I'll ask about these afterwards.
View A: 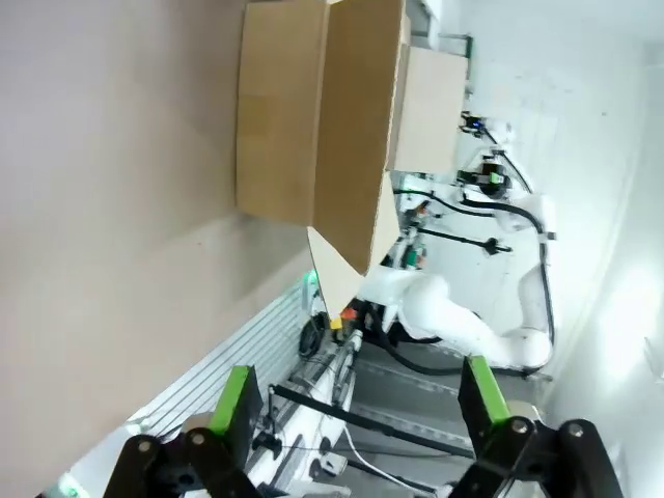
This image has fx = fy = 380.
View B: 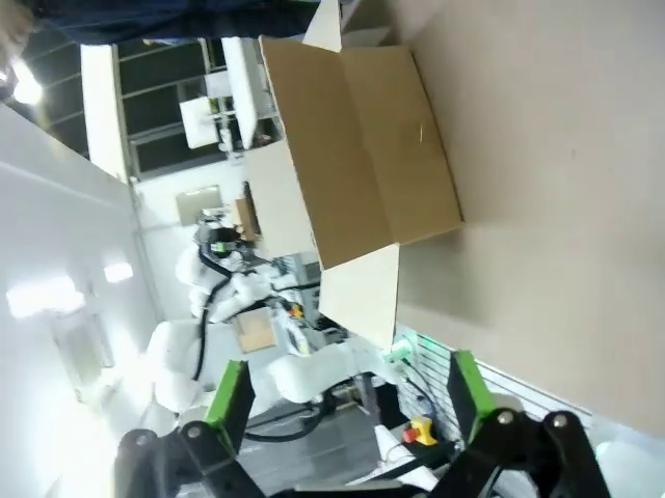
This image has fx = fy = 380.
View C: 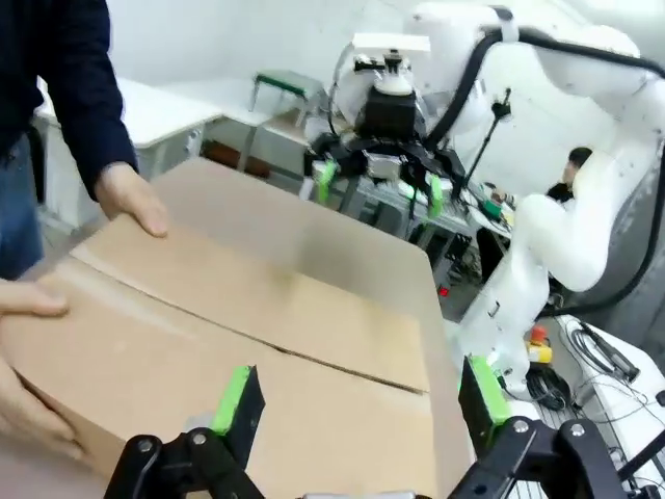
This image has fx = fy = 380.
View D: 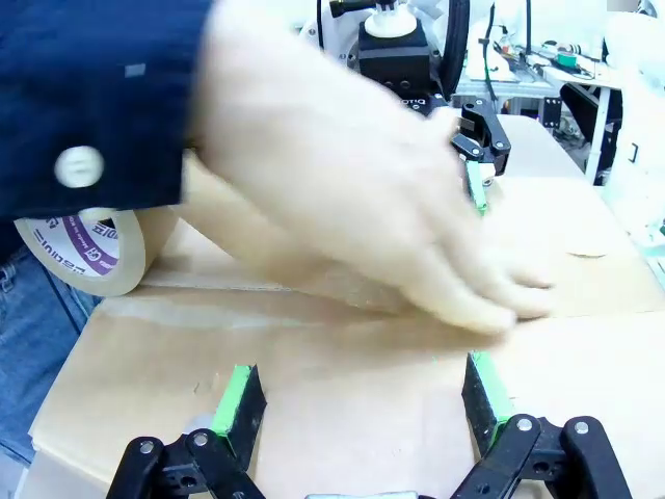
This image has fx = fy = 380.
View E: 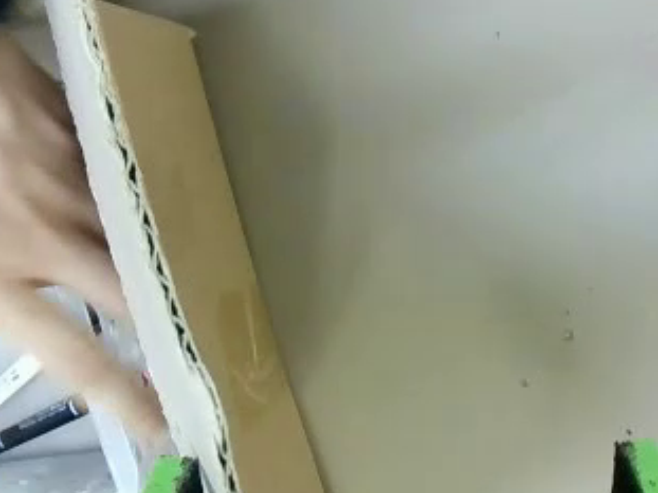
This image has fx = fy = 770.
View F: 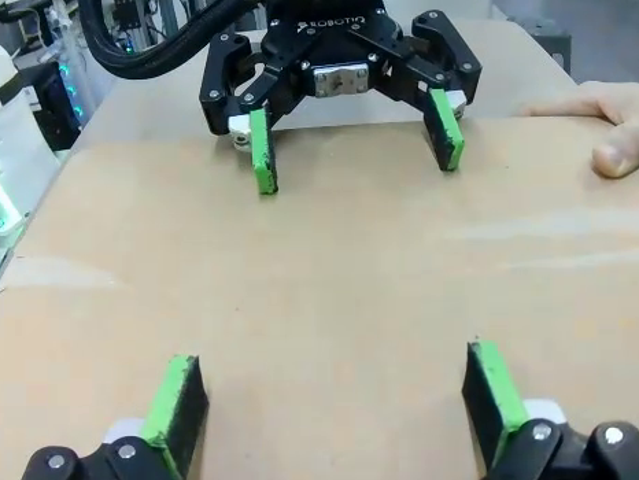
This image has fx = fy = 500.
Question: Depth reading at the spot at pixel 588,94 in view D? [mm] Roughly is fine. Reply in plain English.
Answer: Estimated at 1516 mm.

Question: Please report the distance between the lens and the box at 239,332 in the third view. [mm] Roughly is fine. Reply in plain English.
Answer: Somewhere near 299 mm.

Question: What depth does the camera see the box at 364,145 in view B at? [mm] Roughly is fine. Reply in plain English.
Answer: I'd say 407 mm.

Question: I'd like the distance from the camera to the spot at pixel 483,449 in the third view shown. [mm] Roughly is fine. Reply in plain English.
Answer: Around 103 mm.

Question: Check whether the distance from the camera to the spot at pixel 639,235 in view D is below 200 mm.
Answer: no

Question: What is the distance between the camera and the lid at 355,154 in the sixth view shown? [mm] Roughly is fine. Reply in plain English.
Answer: That's 259 mm.

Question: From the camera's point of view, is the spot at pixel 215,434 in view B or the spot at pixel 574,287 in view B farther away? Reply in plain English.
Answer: The spot at pixel 574,287 in view B is the farther one.

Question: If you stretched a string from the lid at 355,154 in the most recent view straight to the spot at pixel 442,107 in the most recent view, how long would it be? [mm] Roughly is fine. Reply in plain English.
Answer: I'd say 52 mm.

